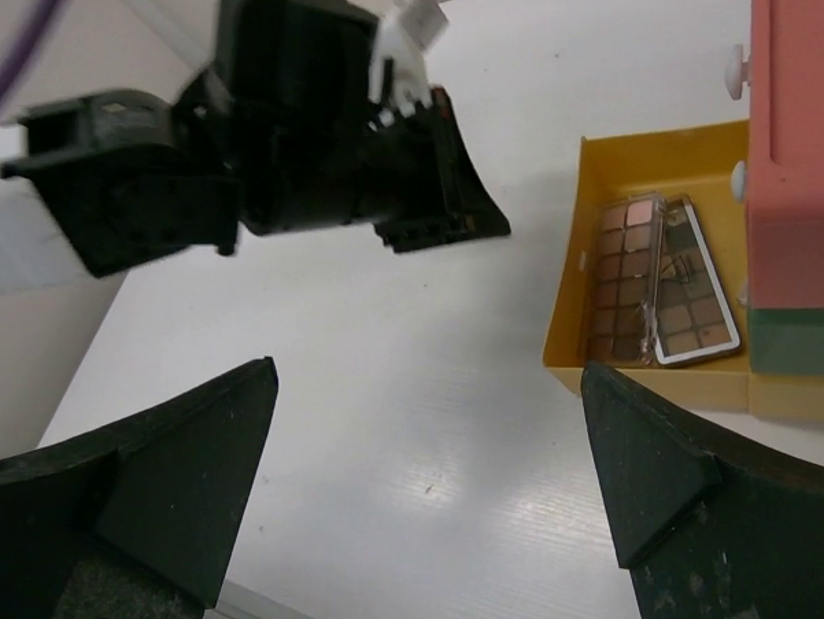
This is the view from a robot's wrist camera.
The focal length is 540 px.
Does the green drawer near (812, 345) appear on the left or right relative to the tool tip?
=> right
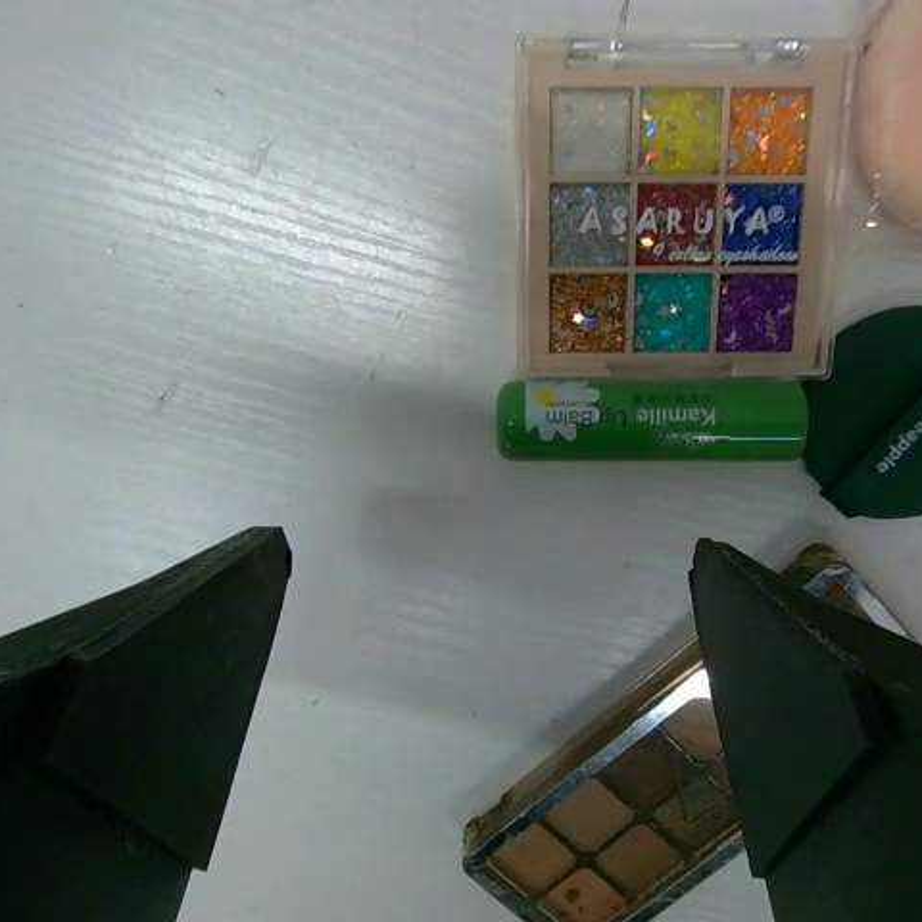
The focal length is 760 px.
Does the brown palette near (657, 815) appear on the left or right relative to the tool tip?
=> right
